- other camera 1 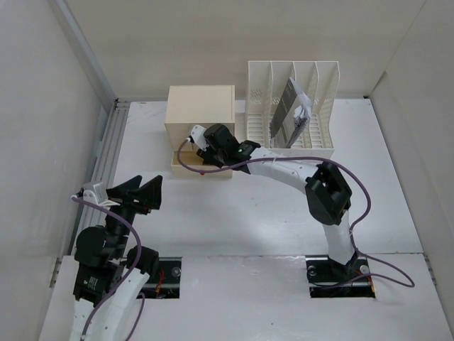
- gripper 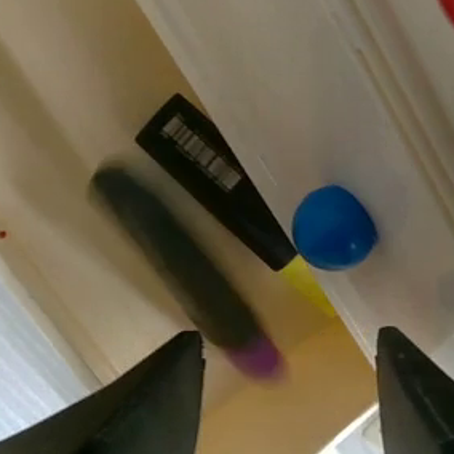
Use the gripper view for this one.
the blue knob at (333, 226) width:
17 millimetres.
